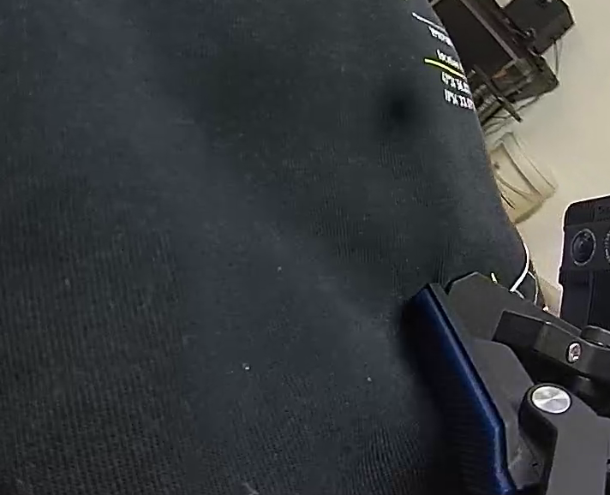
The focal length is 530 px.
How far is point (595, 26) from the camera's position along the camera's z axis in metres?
1.560

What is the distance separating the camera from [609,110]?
1.536 metres

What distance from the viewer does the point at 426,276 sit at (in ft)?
0.372

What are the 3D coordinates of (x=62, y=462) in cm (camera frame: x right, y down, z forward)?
(-3.0, 2.9, 5.9)

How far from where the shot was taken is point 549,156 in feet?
5.419

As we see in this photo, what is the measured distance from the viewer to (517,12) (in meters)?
1.579

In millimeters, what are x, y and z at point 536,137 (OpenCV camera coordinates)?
(809, -355, 1679)

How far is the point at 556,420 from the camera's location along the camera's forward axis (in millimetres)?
79

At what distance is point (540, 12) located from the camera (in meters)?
1.540

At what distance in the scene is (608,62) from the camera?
1.537m

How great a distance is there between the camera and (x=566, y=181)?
5.324ft
